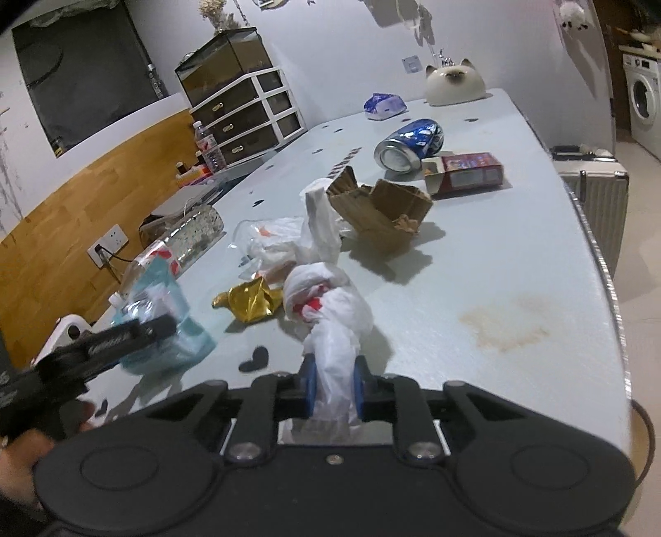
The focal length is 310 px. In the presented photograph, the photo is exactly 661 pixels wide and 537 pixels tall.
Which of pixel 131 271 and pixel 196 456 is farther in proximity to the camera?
pixel 131 271

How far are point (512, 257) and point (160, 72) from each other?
1671 millimetres

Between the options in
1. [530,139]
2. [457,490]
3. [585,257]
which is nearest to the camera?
[457,490]

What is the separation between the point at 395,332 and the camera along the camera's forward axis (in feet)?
0.66

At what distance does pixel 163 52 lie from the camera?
3.166ft

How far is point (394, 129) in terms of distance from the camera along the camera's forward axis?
24.72 inches

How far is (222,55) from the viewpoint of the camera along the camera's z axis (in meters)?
0.77

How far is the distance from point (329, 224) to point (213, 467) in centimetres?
14.1

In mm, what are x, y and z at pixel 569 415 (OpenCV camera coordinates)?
(115, 63, 110)

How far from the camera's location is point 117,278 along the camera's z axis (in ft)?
3.15

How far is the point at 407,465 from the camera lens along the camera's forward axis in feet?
0.17

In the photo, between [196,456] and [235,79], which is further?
[235,79]

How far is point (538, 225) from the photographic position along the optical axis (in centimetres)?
22.1

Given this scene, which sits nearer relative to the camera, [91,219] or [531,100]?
[531,100]

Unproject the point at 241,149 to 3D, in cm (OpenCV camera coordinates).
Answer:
(-34.7, -49.9, 100.0)

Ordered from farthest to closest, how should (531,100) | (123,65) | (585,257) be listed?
(123,65) → (531,100) → (585,257)

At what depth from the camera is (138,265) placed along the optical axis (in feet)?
1.25

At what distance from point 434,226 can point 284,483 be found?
0.878 ft

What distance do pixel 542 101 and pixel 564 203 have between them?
2.636 feet

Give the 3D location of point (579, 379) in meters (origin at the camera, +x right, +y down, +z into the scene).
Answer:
(0.128, 0.049, 0.120)

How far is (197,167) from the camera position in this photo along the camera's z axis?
1.10 meters

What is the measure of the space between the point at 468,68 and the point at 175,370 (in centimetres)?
89.1

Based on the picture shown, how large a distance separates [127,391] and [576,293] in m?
0.41
